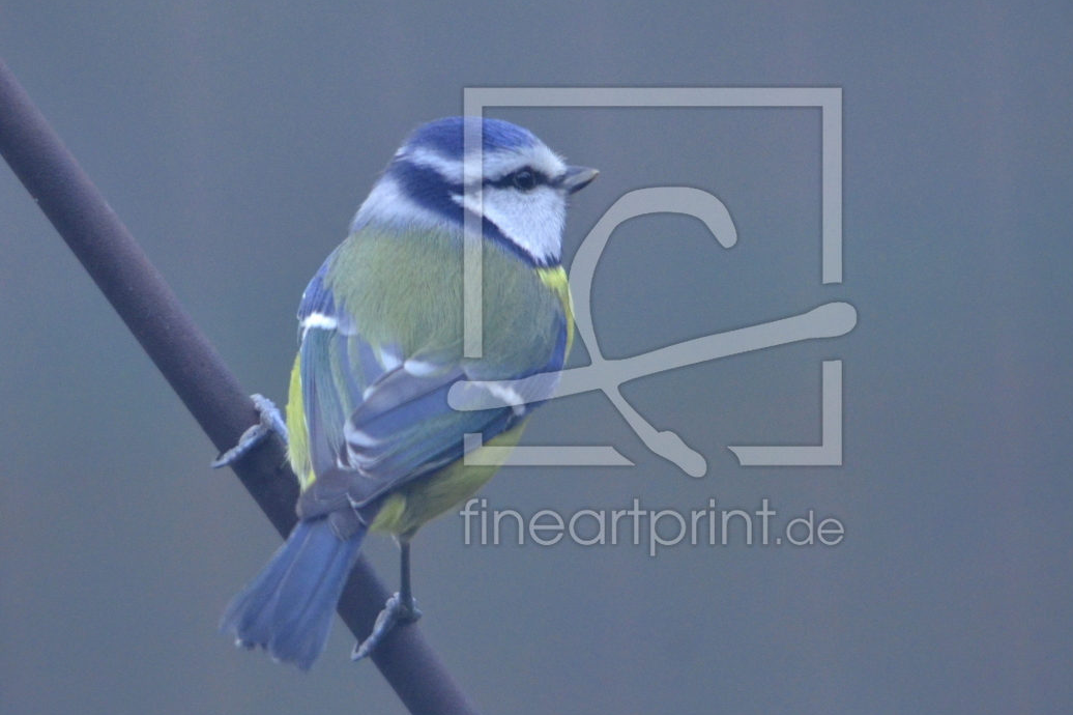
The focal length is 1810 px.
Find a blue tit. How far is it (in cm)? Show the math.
Position in the image: (410, 368)
Endpoints: (281, 658), (516, 129)
Size in the image = sqrt((516 - 281)^2 + (658 - 129)^2) = 579 px
Actual size ≈ 10.8 cm
Depth = focal length * actual size / size in the image = 1810 * 10.8 / 579 = 33.8 cm
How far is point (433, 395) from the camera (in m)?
0.327
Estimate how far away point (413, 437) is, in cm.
31.5
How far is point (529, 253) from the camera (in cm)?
36.6
